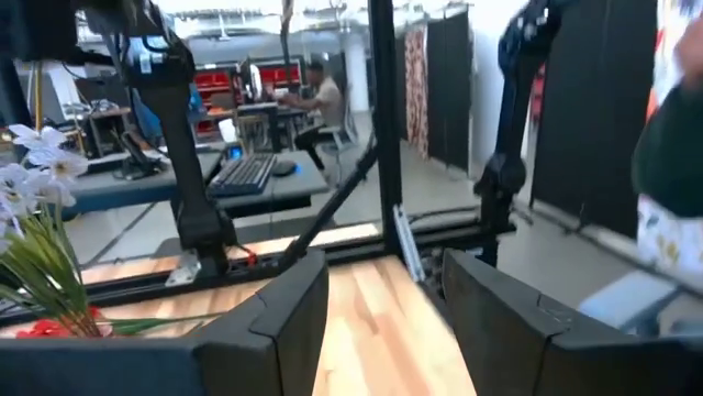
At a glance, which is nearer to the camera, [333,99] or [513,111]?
[513,111]

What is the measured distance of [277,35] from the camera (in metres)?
4.630

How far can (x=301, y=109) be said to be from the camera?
402.9 centimetres

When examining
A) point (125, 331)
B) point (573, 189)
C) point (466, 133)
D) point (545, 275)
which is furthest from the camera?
point (466, 133)

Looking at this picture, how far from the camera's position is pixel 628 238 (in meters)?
2.131

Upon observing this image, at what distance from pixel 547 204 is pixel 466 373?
280.1 cm

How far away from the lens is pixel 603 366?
0.046 metres

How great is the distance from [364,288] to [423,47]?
15.604 feet

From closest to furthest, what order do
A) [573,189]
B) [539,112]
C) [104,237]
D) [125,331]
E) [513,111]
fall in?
[125,331], [513,111], [573,189], [539,112], [104,237]

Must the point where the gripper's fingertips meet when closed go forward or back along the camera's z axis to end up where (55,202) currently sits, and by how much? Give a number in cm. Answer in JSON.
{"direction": "forward", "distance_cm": 15.6}

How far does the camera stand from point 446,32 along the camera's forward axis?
4.212 m

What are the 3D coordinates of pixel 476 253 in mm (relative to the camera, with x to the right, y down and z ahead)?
(261, 112, 764)

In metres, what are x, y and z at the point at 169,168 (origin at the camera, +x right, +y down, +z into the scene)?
(-0.524, -0.092, 1.002)

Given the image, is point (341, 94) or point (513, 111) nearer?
point (513, 111)

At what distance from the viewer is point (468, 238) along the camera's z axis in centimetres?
75.5

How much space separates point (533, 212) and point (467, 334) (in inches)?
122.94

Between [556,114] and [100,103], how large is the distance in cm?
507.3

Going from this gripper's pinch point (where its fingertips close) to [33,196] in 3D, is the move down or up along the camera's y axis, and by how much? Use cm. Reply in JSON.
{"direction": "up", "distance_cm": 2.2}

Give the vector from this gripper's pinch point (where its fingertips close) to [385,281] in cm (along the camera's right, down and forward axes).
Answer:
(4.5, 12.5, 53.6)

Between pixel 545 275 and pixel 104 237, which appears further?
pixel 104 237

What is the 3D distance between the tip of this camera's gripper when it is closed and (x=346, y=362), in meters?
0.408

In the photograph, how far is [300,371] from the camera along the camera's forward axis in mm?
75

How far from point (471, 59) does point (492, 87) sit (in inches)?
15.95

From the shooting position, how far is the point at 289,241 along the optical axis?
0.824m

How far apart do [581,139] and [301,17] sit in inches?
147.07

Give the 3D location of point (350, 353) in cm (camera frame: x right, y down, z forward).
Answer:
(-0.5, 20.7, 48.3)

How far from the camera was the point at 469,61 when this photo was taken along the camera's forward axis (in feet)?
12.617
